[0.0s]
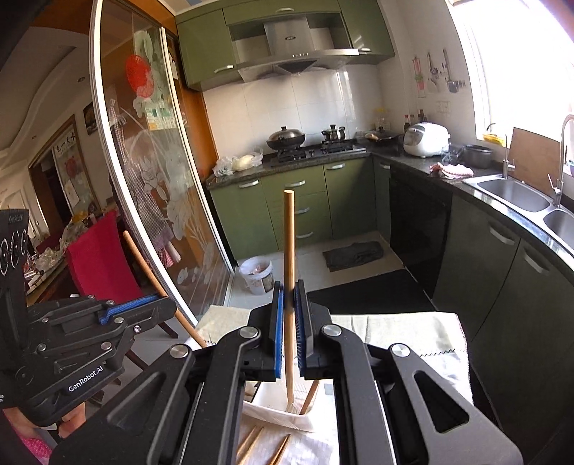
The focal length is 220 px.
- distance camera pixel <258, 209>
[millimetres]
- Somewhere near 1664 mm.
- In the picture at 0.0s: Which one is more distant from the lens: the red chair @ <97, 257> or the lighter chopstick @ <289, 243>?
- It would be the red chair.
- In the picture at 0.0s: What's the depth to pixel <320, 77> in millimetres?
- I'd say 1645 mm.
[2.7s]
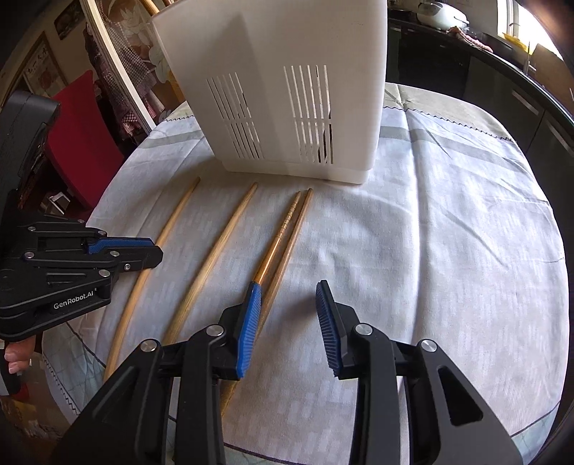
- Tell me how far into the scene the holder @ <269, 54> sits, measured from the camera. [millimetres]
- Looks like 86 mm.
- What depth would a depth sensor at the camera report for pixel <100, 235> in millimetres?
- Roughly 125 mm from the viewpoint.
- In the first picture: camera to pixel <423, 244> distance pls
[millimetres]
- 1067 mm from the camera.
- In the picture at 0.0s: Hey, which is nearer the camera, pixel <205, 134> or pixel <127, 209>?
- Pixel <127, 209> sits closer.
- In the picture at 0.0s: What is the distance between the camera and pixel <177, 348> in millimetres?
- Roughly 65 mm.
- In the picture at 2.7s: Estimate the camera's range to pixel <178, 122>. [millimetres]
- That's 294 mm.
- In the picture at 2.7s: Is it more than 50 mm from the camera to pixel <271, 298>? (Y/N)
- Y
